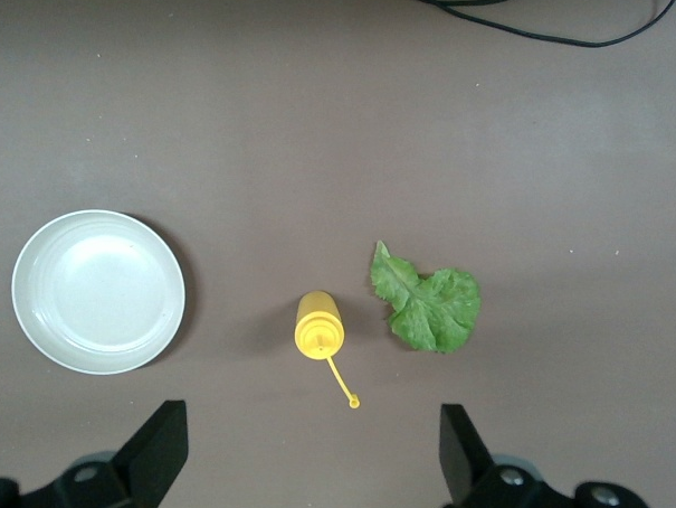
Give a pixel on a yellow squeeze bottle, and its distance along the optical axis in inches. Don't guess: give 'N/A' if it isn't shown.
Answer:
320,326, 16.0 in
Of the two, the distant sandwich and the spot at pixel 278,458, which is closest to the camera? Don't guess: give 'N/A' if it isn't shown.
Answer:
N/A
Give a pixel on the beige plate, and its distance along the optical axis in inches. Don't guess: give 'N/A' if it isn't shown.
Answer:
100,292, 21.0 in
